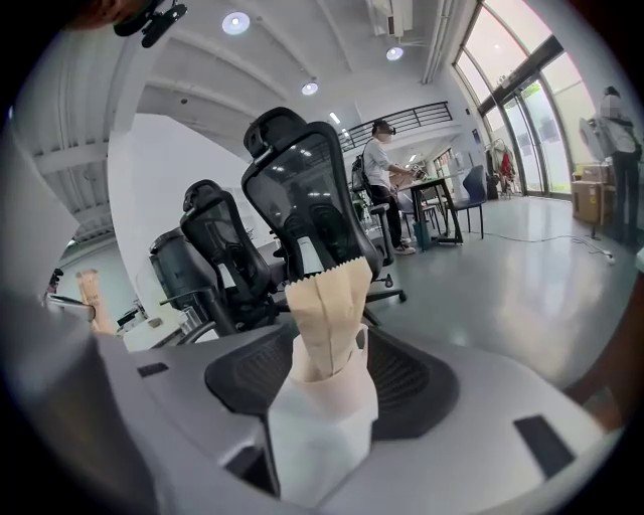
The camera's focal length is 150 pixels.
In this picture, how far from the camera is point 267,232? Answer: It's about 312.0 cm away.
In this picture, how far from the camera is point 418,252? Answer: It's about 162.6 cm away.
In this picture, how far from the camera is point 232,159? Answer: It's about 293.8 cm away.
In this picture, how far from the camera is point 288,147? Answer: It's about 46.8 cm away.
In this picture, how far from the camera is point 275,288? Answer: It's about 93.6 cm away.
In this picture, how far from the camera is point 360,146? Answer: It's about 462.3 cm away.
